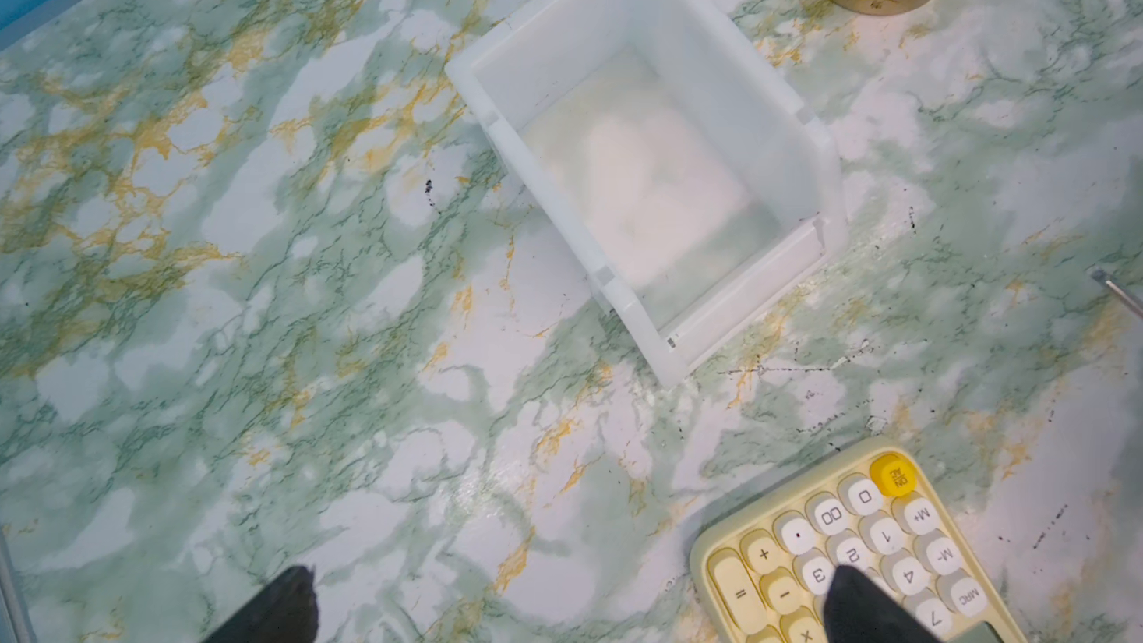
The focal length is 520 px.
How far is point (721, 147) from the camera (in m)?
0.31
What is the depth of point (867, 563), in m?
0.25
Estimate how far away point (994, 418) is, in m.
0.28
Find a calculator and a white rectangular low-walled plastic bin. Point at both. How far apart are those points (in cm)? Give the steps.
Calculator: at (858, 513), depth ≈ 25.8 cm
White rectangular low-walled plastic bin: at (676, 159), depth ≈ 31.7 cm
Difference across the image ≈ 19.3 cm
Depth difference = 31.7 - 25.8 = 5.9 cm
Total distance = sqrt(difference across the image^2 + depth difference^2) = sqrt(19.3^2 + 5.9^2) = 20.2 cm
